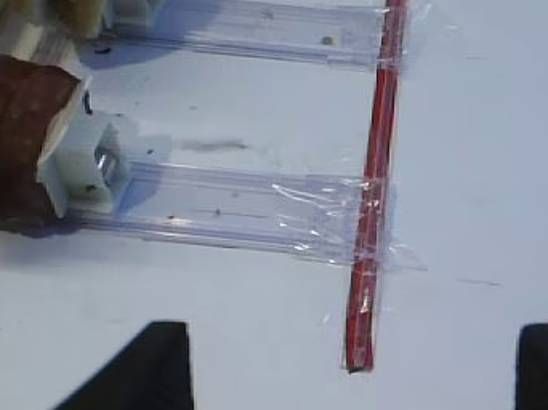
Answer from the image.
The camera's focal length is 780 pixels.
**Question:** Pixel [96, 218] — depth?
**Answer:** That's 317 mm.

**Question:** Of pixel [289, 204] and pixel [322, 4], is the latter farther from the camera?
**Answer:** Yep.

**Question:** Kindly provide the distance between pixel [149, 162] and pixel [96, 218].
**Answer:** I'd say 32 mm.

